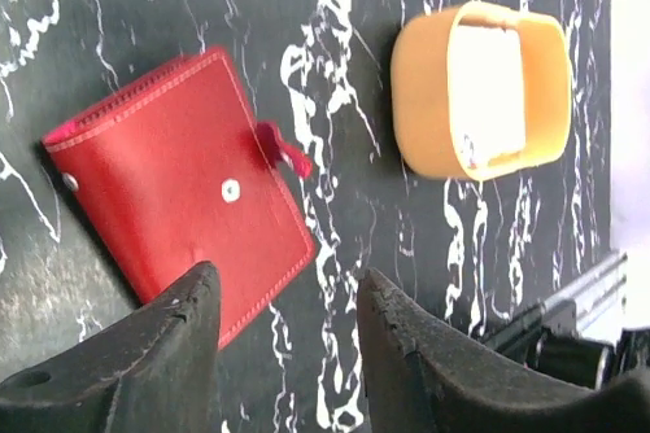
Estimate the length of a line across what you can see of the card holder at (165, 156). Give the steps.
Actual size ≈ 10.6 cm
Edges: (131, 84), (270, 300)
Size in pixels = √((270 - 131)² + (300 - 84)²) = 257 px
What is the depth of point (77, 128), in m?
0.188
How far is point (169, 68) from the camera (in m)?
0.216
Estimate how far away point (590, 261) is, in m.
0.634
